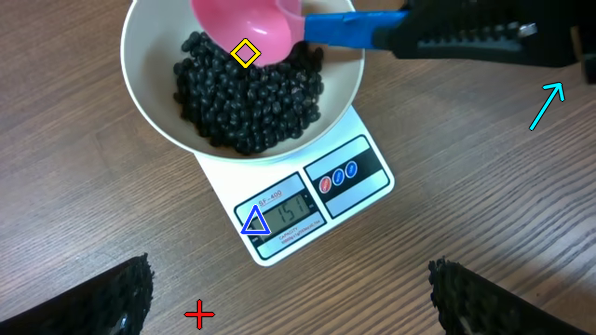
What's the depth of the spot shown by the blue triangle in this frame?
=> About 27.1 cm
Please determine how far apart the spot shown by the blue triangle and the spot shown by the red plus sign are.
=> About 10.2 cm
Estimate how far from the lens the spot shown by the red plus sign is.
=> About 27.3 cm
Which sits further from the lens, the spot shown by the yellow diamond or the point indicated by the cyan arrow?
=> The point indicated by the cyan arrow
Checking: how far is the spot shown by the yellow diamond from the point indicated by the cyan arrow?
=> About 35.6 cm
